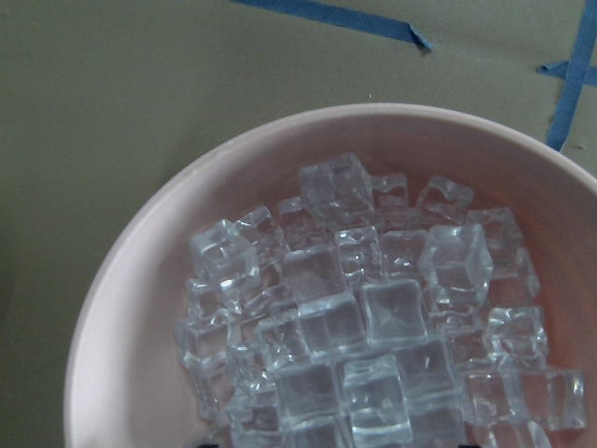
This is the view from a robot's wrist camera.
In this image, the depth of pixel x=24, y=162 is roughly 25.2 centimetres.
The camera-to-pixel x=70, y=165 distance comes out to 25.0 centimetres.
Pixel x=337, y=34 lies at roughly 23.6 centimetres from the camera.
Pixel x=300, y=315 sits 17.2 centimetres from the camera.
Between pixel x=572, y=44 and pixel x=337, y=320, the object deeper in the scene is pixel x=572, y=44.
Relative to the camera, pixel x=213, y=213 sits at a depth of 17.2 centimetres.
